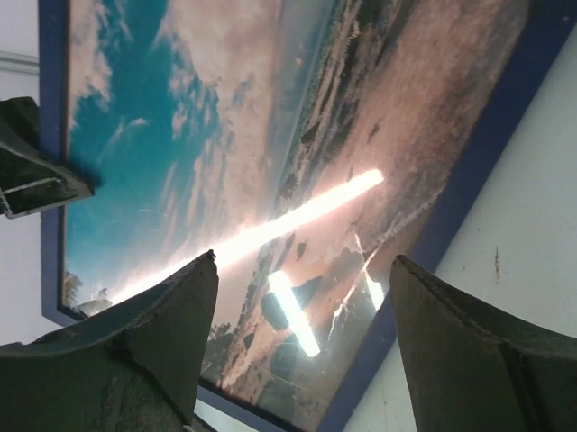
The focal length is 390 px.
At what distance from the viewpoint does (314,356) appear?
0.338 metres

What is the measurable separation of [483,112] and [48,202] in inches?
13.66

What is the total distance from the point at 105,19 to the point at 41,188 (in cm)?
15.4

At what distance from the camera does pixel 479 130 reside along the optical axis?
22.7 centimetres

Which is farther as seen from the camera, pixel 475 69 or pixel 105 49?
pixel 105 49

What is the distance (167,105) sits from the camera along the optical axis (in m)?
0.290

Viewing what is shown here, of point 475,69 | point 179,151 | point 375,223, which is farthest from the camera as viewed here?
point 179,151

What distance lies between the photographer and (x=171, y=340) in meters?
0.098

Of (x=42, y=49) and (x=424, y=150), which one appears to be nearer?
(x=424, y=150)

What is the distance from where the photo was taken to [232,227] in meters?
0.312

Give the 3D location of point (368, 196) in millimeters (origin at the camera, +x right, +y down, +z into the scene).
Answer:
(55, -13, 265)

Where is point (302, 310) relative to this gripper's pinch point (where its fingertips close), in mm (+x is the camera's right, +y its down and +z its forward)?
(6, 62, 174)

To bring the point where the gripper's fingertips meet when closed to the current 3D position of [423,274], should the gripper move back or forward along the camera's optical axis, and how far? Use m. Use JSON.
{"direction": "back", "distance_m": 0.033}

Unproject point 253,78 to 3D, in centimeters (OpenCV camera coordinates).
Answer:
(-2.3, -9.2, 26.0)

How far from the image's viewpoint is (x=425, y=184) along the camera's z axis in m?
0.250

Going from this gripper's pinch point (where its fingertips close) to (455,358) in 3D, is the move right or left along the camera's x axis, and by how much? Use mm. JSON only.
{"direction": "right", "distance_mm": 31}

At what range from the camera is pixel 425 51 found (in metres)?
0.219

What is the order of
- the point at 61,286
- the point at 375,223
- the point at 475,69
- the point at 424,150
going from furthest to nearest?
1. the point at 61,286
2. the point at 375,223
3. the point at 424,150
4. the point at 475,69

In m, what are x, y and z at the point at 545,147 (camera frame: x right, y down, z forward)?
(0.147, -0.039, 0.213)

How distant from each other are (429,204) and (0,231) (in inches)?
33.71

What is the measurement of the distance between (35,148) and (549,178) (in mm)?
402

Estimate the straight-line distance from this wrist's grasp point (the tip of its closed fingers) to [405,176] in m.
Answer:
0.132

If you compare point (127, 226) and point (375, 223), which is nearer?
point (375, 223)

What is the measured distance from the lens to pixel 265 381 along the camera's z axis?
0.370m

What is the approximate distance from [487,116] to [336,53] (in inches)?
3.84

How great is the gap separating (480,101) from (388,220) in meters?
0.094

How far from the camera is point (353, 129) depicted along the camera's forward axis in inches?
9.86
